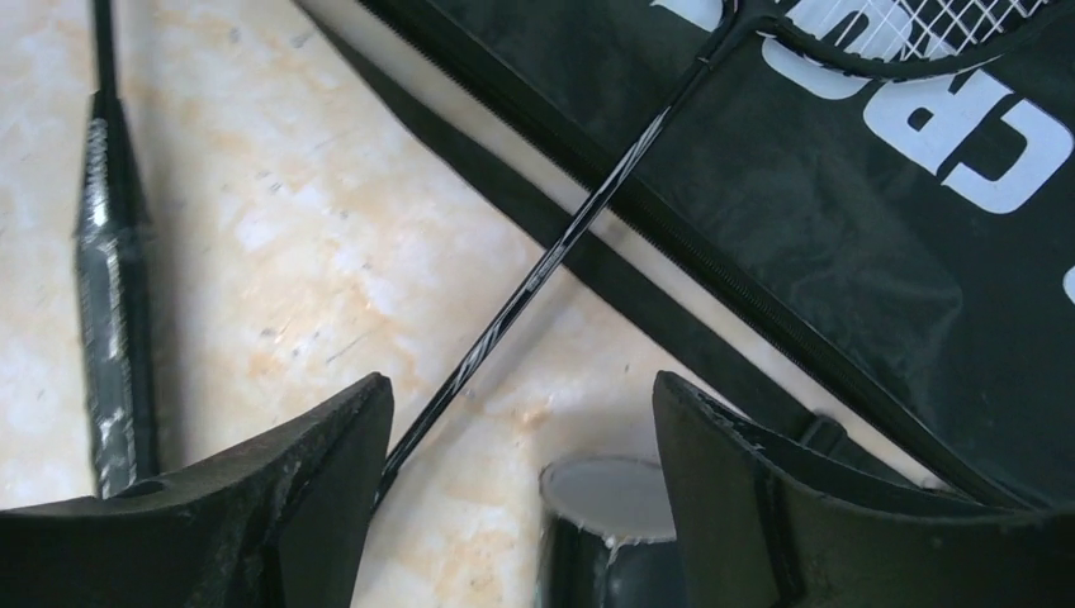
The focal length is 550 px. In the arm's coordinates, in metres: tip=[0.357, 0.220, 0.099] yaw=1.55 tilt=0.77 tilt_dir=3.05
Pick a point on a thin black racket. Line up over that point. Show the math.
Thin black racket: at (109, 231)
Where the gripper would land: (511, 336)
Error right in the image ≈ -0.143 m
Error up in the image ≈ 0.042 m
Image right, in the arm's axes = (cos(yaw), sin(yaw)) = (cos(1.55), sin(1.55)) = (0.021, 1.000)
Image up, in the arm's axes = (-sin(yaw), cos(yaw)) = (-1.000, 0.021)
Move = error right × image right + error up × image up = -0.143 × (0.021, 1.000) + 0.042 × (-1.000, 0.021) = (-0.045, -0.142) m
Goal = tip + move = (0.357, 0.220) + (-0.045, -0.142) = (0.312, 0.078) m
Length of the move = √((-0.045)² + (-0.142)²) = 0.149 m
Lined up before moving (within 0.02 m)? 0.149 ≥ 0.02, so no
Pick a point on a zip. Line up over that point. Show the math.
Zip: at (767, 317)
Where the gripper would land: (511, 336)
Error right in the image ≈ 0.107 m
Error up in the image ≈ 0.009 m
Image right, in the arm's axes = (cos(yaw), sin(yaw)) = (cos(1.55), sin(1.55)) = (0.021, 1.000)
Image up, in the arm's axes = (-sin(yaw), cos(yaw)) = (-1.000, 0.021)
Move = error right × image right + error up × image up = 0.107 × (0.021, 1.000) + 0.009 × (-1.000, 0.021) = (-0.007, 0.107) m
Goal = tip + move = (0.357, 0.220) + (-0.007, 0.107) = (0.350, 0.327) m
Length of the move = √((-0.007)² + 0.107²) = 0.107 m
Lined up before moving (within 0.02 m)? 0.107 ≥ 0.02, so no
